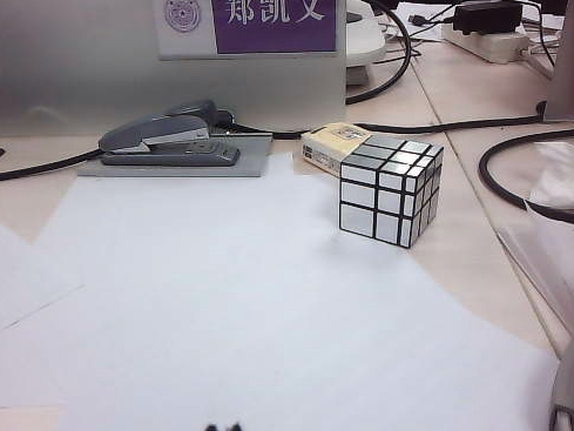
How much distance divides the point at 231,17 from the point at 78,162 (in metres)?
0.210

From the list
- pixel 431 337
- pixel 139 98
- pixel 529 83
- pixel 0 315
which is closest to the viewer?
pixel 431 337

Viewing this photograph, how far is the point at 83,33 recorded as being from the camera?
0.545 meters

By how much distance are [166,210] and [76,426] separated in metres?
0.214

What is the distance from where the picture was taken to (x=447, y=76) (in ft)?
2.352

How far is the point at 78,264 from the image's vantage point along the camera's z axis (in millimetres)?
387

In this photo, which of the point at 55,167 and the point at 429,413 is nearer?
the point at 429,413

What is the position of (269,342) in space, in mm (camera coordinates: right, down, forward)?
(-10, 74, 311)

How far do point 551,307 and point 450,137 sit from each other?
26.0cm

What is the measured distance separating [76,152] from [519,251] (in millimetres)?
440

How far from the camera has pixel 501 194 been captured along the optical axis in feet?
1.445

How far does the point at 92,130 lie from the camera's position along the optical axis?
0.604 m

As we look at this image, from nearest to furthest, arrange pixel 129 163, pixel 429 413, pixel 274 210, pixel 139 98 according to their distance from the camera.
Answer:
pixel 429 413 → pixel 274 210 → pixel 129 163 → pixel 139 98

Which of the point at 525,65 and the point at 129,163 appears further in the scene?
the point at 525,65

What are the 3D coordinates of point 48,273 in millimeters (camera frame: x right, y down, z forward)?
(-171, 41, 380)

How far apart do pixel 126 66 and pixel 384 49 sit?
31.3 cm

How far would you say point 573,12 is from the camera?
1.693 ft

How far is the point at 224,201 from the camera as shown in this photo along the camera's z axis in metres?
0.458

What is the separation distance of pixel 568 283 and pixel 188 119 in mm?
338

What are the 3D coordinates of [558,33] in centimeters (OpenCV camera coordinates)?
(38.7, -25.9, 78.1)

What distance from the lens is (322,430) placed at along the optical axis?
25.9cm

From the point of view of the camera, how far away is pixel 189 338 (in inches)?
12.48
